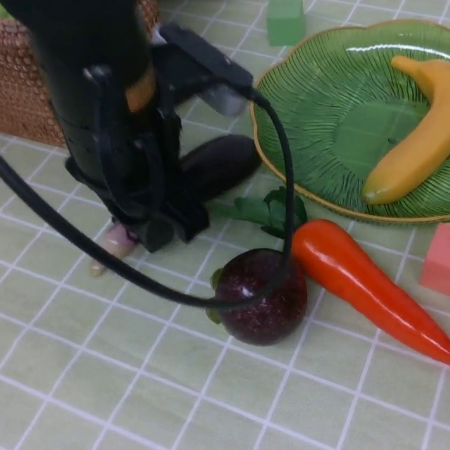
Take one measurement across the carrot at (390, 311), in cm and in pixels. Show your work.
Physical size ≈ 13.5 cm
Opposite edges: (298, 227), (447, 364)
Size in the image = √((447 − 298)² + (364 − 227)²) = 202 px
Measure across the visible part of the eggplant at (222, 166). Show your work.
Physical size ≈ 4.4 cm
Opposite edges: (208, 141), (234, 187)
Size in the image = √((234 − 208)² + (187 − 141)²) = 53 px
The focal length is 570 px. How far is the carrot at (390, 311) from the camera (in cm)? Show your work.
Depth = focal length × physical size / size in the image = 570 × 13.5 / 202 = 38.1 cm
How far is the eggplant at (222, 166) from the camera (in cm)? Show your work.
Depth = focal length × physical size / size in the image = 570 × 4.4 / 53 = 47.3 cm
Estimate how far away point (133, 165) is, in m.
0.33
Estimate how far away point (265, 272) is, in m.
0.36
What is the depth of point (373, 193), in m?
0.43
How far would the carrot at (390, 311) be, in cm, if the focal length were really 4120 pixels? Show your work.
Depth = focal length × physical size / size in the image = 4120 × 13.5 / 202 = 275.3 cm
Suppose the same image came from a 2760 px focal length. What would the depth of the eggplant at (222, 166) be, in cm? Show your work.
Depth = focal length × physical size / size in the image = 2760 × 4.4 / 53 = 229.1 cm
